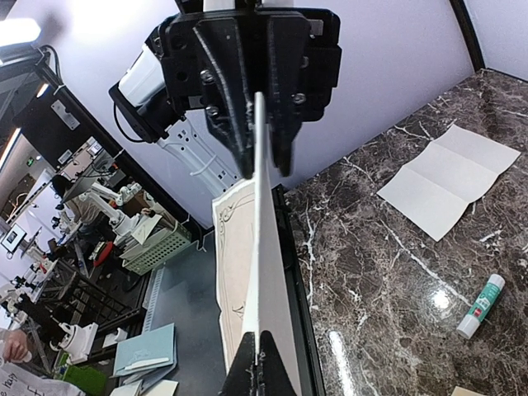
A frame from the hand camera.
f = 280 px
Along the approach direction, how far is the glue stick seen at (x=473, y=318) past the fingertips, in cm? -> 10.4 cm in the pointing direction.
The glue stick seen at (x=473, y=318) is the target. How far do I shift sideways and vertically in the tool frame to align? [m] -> To line the gripper up with the glue stick seen at (x=473, y=318) in its own frame, it should move 0.264 m right and 0.152 m down.
